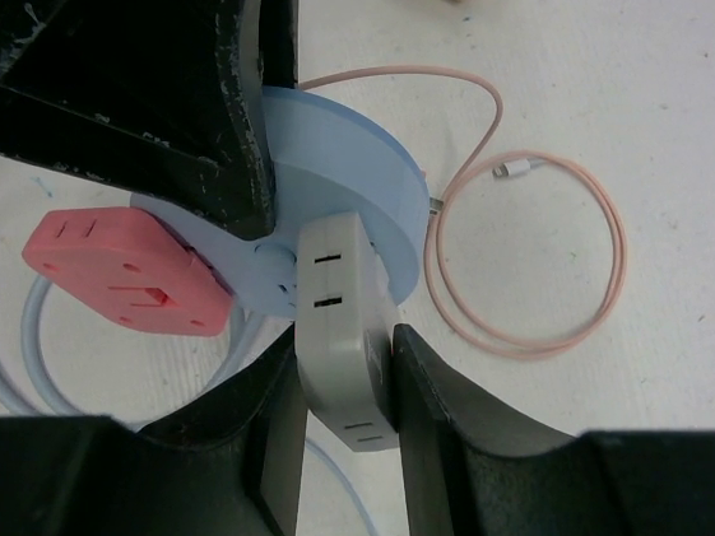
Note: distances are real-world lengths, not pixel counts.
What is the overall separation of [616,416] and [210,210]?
0.272 meters

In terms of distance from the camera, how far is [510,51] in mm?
308

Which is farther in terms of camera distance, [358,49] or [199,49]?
[358,49]

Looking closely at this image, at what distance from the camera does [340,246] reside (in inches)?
5.13

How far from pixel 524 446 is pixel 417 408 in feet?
0.174

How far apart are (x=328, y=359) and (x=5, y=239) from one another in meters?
0.253

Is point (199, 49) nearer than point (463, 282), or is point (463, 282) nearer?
point (199, 49)

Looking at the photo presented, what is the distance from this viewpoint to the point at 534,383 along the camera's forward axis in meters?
0.294

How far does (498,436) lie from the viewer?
2.71 inches

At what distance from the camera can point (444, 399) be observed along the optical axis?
88mm

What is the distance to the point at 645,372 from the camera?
30.0cm

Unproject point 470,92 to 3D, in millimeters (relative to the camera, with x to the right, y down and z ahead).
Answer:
(69, -106, 304)

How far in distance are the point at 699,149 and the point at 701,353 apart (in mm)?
127

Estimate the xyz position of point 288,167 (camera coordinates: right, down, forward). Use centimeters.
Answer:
(-1.8, -2.6, 13.2)

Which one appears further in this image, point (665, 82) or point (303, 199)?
point (665, 82)

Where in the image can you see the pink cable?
(622, 255)

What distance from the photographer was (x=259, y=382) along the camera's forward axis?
0.313 feet

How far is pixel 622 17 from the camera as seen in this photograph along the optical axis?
31.5cm
